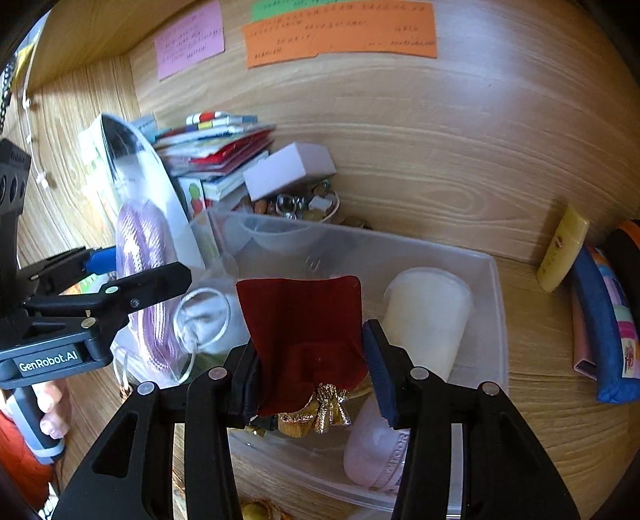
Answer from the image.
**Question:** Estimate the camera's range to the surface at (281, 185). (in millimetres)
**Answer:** From the lens, the surface at (281, 185) is about 225 mm away.

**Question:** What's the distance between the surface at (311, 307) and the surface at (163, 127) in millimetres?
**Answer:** A string stretched from the surface at (311, 307) to the surface at (163, 127) would measure 413 mm.

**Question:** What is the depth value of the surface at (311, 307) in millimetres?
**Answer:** From the look of it, the surface at (311, 307) is 110 mm from the camera.

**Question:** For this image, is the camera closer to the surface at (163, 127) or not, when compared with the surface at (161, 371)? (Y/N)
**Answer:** N

